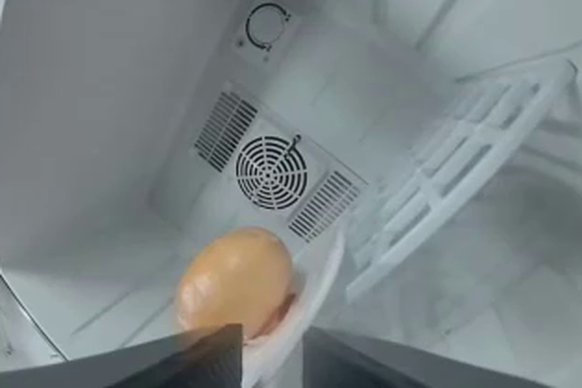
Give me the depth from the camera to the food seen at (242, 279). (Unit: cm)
about 14.8 cm
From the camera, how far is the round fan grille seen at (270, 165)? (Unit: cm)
about 29.7 cm
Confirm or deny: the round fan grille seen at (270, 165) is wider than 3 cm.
yep
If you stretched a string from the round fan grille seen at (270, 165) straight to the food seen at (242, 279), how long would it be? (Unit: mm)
about 168 mm
